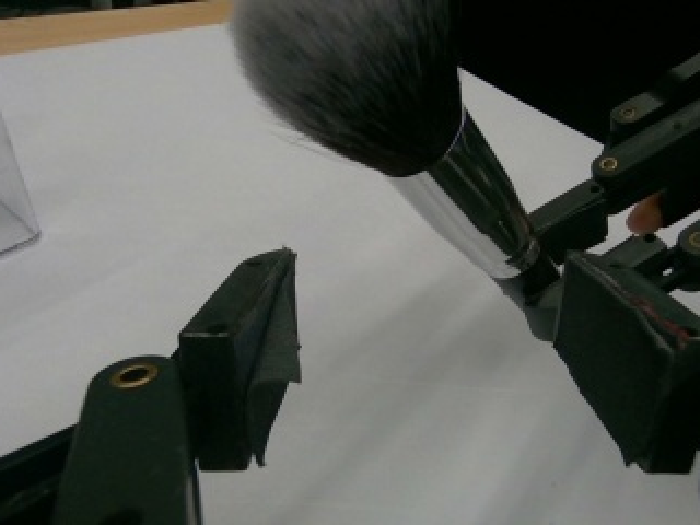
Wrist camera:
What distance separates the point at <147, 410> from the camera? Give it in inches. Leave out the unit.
2.5
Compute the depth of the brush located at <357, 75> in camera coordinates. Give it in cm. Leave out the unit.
7.0
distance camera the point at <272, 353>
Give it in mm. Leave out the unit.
87
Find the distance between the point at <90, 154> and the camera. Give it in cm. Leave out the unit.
29.1
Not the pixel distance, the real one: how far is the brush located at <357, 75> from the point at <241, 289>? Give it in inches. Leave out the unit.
1.6
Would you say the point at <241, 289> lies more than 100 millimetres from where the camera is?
no
